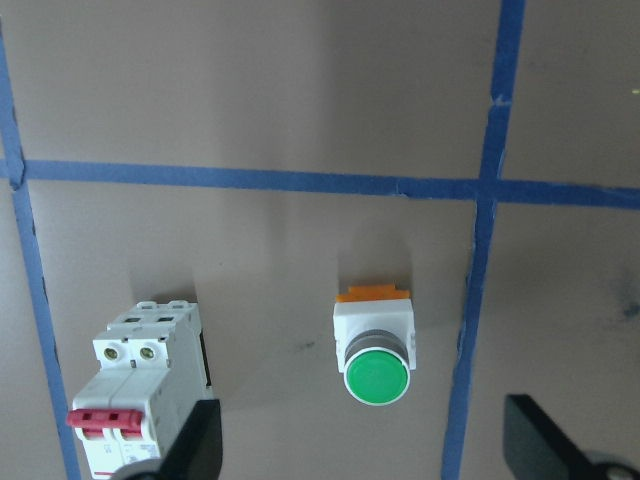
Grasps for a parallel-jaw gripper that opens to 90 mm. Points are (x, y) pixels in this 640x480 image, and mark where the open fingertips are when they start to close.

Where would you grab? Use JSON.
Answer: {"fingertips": [[353, 403], [389, 265]]}

